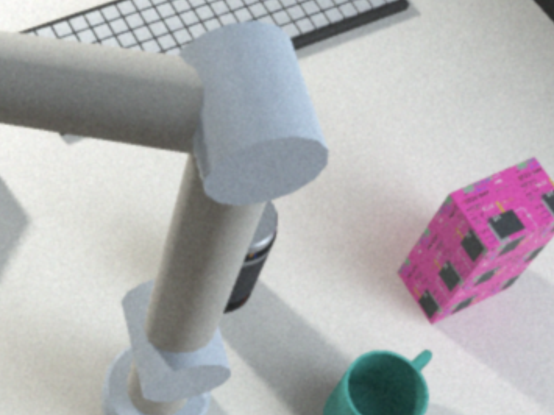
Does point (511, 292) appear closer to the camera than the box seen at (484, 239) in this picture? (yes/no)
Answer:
No.
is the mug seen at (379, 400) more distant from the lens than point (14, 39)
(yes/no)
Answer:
Yes.
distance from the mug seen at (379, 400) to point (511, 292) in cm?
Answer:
19.1 cm.
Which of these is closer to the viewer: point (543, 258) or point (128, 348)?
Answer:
Point (128, 348).
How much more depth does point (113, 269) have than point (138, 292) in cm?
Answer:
19.3 cm.
